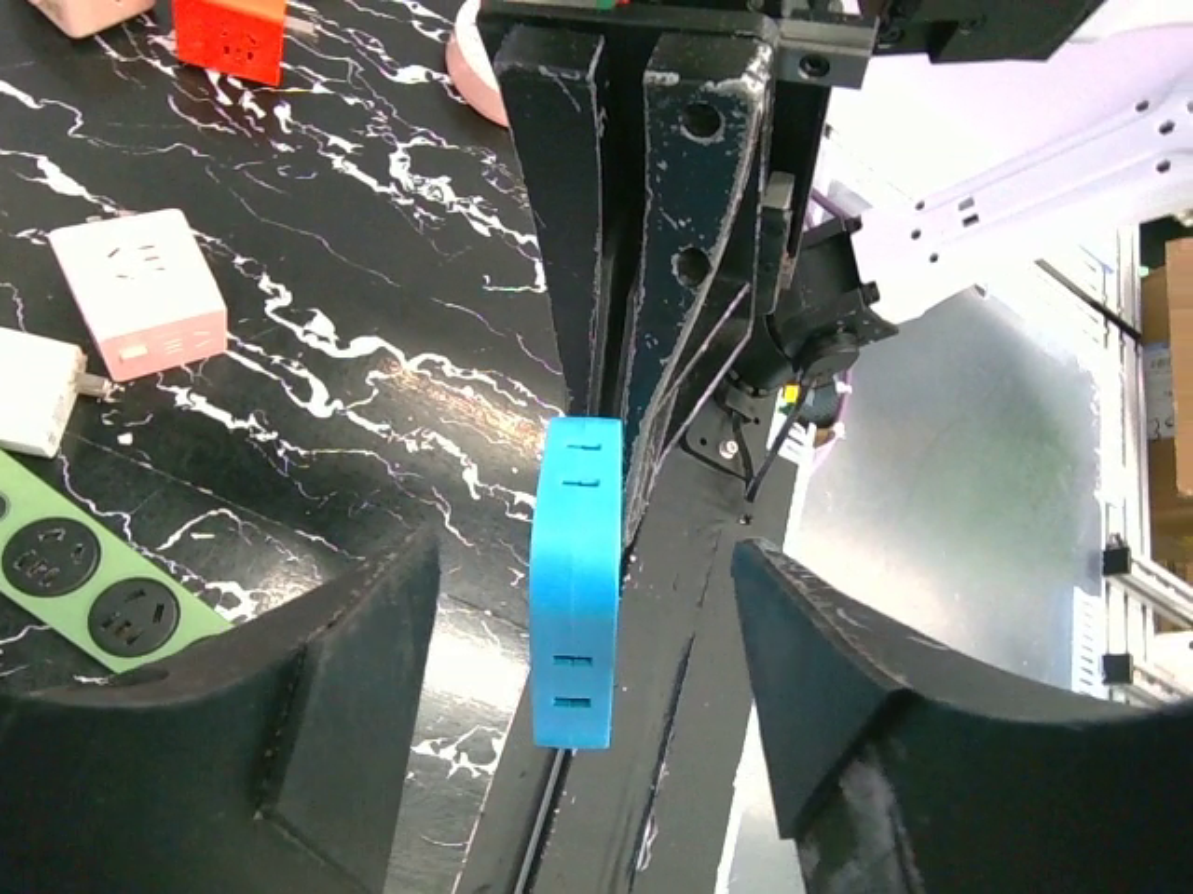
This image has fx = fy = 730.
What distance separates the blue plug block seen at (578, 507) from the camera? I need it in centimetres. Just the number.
13.8
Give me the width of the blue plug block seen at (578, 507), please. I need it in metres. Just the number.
0.016
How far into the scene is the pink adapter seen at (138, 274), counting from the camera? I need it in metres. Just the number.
0.351
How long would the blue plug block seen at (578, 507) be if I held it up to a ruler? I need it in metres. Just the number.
0.070
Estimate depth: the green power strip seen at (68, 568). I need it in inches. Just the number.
13.0
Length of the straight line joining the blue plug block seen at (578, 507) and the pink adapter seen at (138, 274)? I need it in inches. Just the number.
12.7
